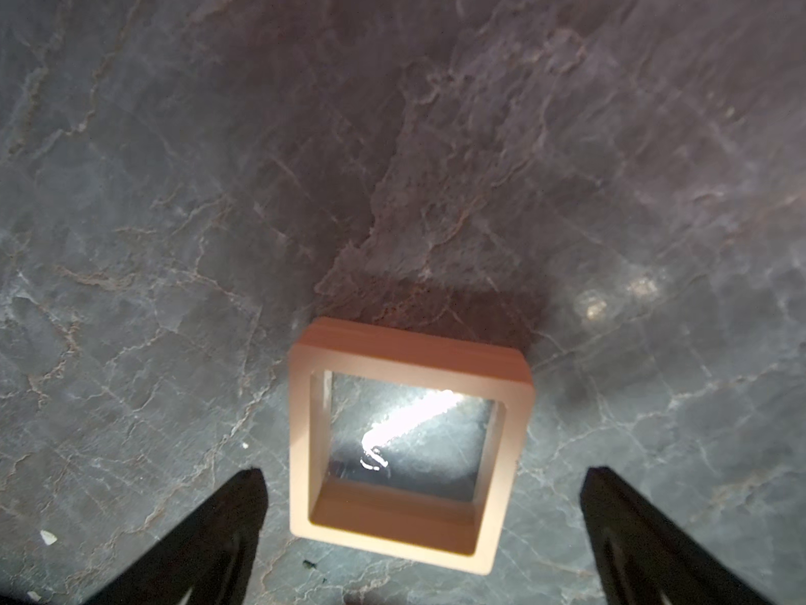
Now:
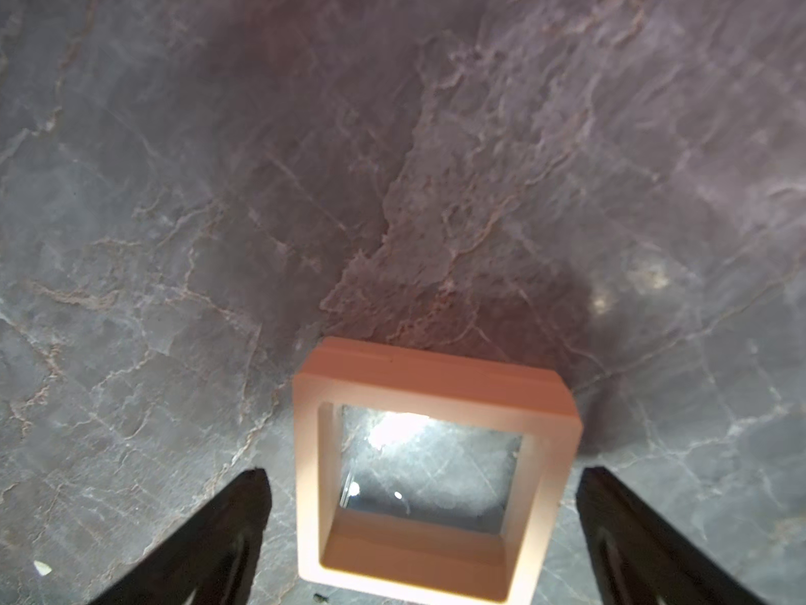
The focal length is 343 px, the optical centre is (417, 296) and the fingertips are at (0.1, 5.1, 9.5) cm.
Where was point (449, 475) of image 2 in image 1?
[426, 445]
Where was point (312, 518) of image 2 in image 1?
[303, 482]
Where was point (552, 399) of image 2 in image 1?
[513, 370]
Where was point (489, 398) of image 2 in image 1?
[460, 368]
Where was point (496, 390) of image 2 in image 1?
[464, 361]
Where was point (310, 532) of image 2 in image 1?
[301, 496]
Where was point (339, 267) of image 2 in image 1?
[332, 255]
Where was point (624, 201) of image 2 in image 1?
[574, 202]
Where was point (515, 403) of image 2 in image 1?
[482, 372]
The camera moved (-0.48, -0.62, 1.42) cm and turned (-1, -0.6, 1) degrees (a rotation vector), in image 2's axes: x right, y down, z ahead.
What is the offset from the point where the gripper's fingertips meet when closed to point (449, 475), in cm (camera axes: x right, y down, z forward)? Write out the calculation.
Match in image 1: (426, 445)
Lens distortion: small
Without the rotation = (426, 445) rotated by (1, 0.6, -1) degrees = (432, 438)
Shift in y = 438 - 475 = -37 px
Pixels from centre = 438 - 296 = 142 px
Depth = (focal length * move down - pixels from centre * move ahead) / shift = (343 * (-0.62) - 142 * 1.42) / (-37) = (-212.66 - 201.64) / (-37) = -414.3 / (-37) = 11.2 cm
Right of the camera ≈ 1.0 cm
Down from the camera ≈ 5.5 cm
From the fingertips = (right, down, depth) - fingertips = (1.0, 5.5, 11.2) - (0.1, 5.1, 9.5) = (0.9, 0.4, 1.7) cm
Between the fingers? maybe
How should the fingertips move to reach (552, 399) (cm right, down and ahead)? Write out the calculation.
Match in image 1: (513, 370)
Lens distortion: small
Without the rotation = (513, 370) rotated by (1, 0.6, -1) degrees = (518, 362)
Shift in y = 362 - 399 = -37 px
Pixels from centre = 362 - 296 = 66 px
Depth = (focal length * move down - pixels from centre * move ahead) / shift = (343 * (-0.62) - 66 * 1.42) / (-37) = (-212.66 - 93.72) / (-37) = -306.38 / (-37) = 8.3 cm
Right of the camera ≈ 3.3 cm
Down from the camera ≈ 2.3 cm
From the fingertips = (right, down, depth) - fingertips = (3.3, 2.3, 8.3) - (0.1, 5.1, 9.5) = (3.2, -2.8, -1.2) cm
Between the fingers? no
